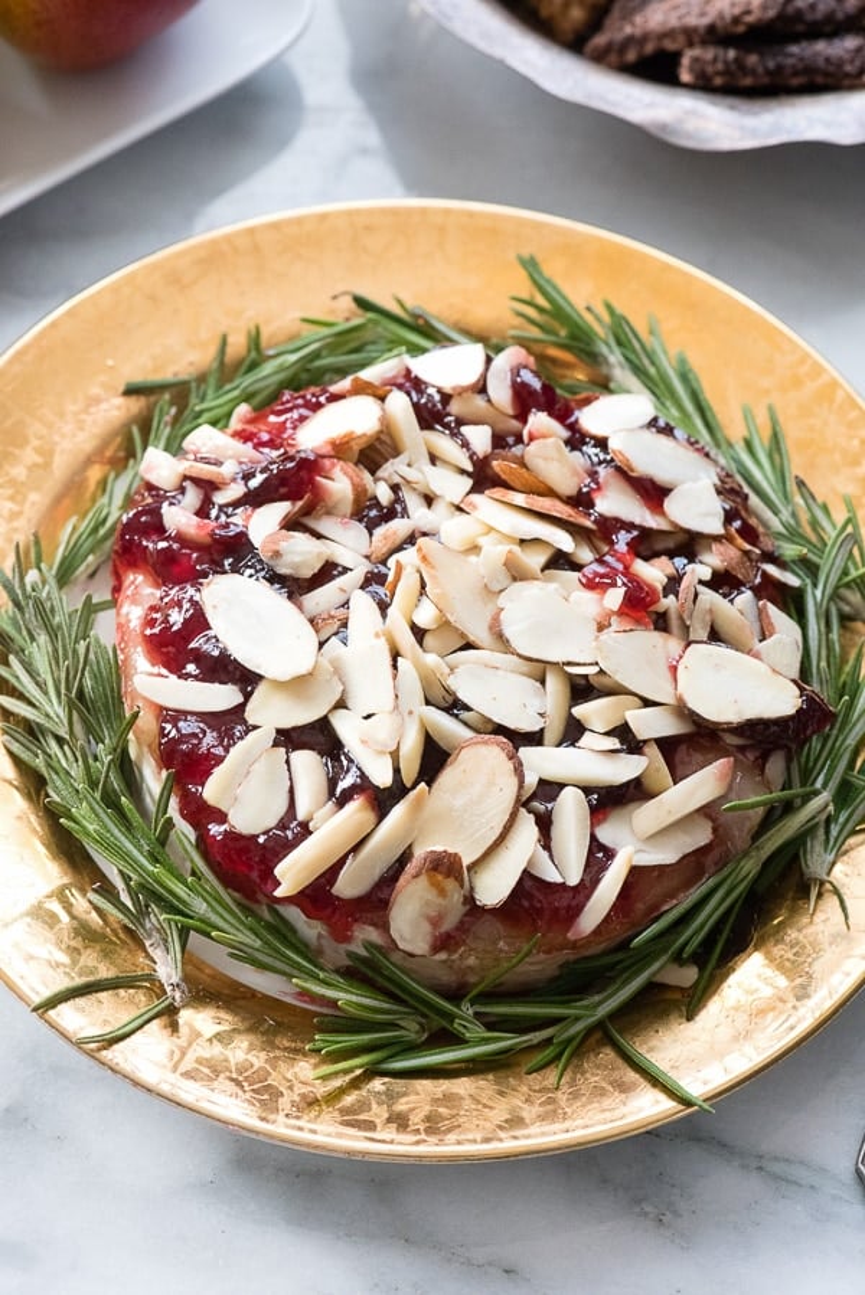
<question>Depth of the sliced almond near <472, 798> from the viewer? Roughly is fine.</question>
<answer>I'd estimate 35 cm.</answer>
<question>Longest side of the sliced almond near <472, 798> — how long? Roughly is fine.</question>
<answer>Estimated 2 cm.</answer>
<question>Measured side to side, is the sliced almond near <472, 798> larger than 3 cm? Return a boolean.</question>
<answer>false</answer>
